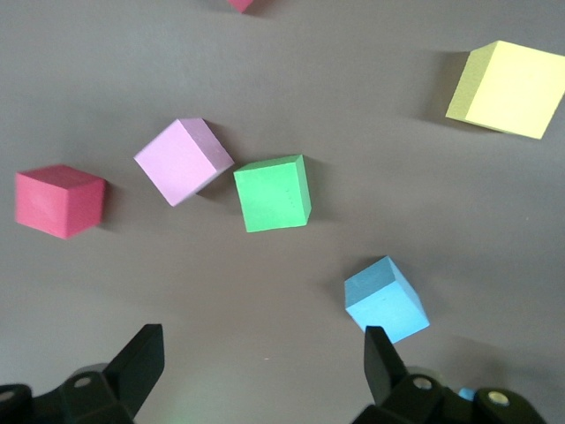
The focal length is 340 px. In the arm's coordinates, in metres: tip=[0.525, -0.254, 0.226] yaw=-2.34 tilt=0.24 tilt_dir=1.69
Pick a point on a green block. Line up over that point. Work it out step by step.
Green block: pixel (271, 185)
Going straight down, the gripper lands at: (307, 214)
Offset right in the picture ≈ -0.028 m
Offset up in the picture ≈ 0.045 m
Picture right, in the arm's axes = (cos(yaw), sin(yaw)) = (cos(-2.34), sin(-2.34)) = (-0.696, -0.718)
Picture up, in the arm's axes = (-sin(yaw), cos(yaw)) = (0.718, -0.696)
Move = offset right × picture right + offset up × picture up = -0.028 × (-0.696, -0.718) + 0.045 × (0.718, -0.696) = (0.052, -0.011) m
Target = tip + move = (0.525, -0.254) + (0.052, -0.011) = (0.577, -0.265) m
Distance to move = √(0.052² + (-0.011)²) = 0.053 m
Lined up before moving (within 0.02 m)? 0.053 ≥ 0.02, so no
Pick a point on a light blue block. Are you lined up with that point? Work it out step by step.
Light blue block: pixel (381, 299)
Going straight down, the gripper lands at: (307, 214)
Offset right in the picture ≈ 0.080 m
Offset up in the picture ≈ -0.069 m
Picture right, in the arm's axes = (cos(yaw), sin(yaw)) = (cos(-2.34), sin(-2.34)) = (-0.696, -0.718)
Picture up, in the arm's axes = (-sin(yaw), cos(yaw)) = (0.718, -0.696)
Move = offset right × picture right + offset up × picture up = 0.080 × (-0.696, -0.718) + (-0.069) × (0.718, -0.696) = (-0.105, -0.009) m
Target = tip + move = (0.525, -0.254) + (-0.105, -0.009) = (0.420, -0.263) m
Distance to move = √((-0.105)² + (-0.009)²) = 0.105 m
Lined up (within 0.02 m)? 0.105 ≥ 0.02, so no
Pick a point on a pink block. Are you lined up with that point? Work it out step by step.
Pink block: pixel (59, 198)
Going straight down, the gripper lands at: (307, 214)
Offset right in the picture ≈ -0.260 m
Offset up in the picture ≈ 0.029 m
Picture right, in the arm's axes = (cos(yaw), sin(yaw)) = (cos(-2.34), sin(-2.34)) = (-0.696, -0.718)
Picture up, in the arm's axes = (-sin(yaw), cos(yaw)) = (0.718, -0.696)
Move = offset right × picture right + offset up × picture up = -0.260 × (-0.696, -0.718) + 0.029 × (0.718, -0.696) = (0.202, 0.166) m
Target = tip + move = (0.525, -0.254) + (0.202, 0.166) = (0.727, -0.088) m
Distance to move = √(0.202² + 0.166²) = 0.261 m
Lined up (within 0.02 m)? 0.261 ≥ 0.02, so no
